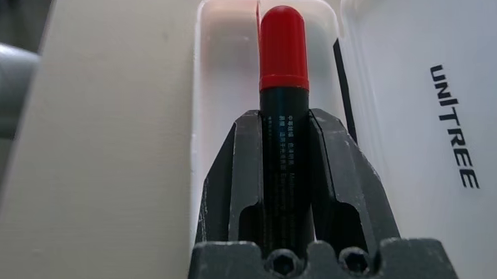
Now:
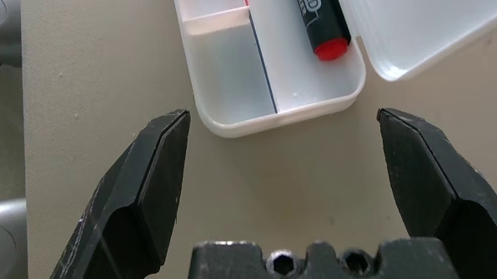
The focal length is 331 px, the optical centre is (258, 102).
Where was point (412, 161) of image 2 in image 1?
on the gripper
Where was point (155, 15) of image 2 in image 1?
[165, 189]
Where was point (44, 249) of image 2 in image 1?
out of view
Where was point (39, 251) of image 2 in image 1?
out of view
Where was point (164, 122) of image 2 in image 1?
on the gripper
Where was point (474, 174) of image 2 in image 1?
on the gripper
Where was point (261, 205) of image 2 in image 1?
out of view
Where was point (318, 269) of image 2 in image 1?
on the gripper
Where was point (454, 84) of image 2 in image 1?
out of view
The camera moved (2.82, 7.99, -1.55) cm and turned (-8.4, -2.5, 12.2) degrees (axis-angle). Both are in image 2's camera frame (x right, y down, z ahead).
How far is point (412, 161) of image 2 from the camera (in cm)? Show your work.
In image 1: it moves with the camera, so can't triangulate
Depth: about 9.6 cm
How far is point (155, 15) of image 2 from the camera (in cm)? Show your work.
In image 1: (165, 189)
Lens distortion: small
With the camera's turn undone = (165, 189) rotated by (8.4, 2.5, -12.2) degrees = (197, 154)
Shift in y = 154 - 15 = 139 px
Pixels from centre = 154 - 102 = 52 px
Depth = (focal length * move down - pixels from centre * move ahead) / shift = (331 * 7.99 - 52 * (-1.55)) / 139 = (2644.69 - (-80.6)) / 139 = 2725.29 / 139 = 19.6 cm
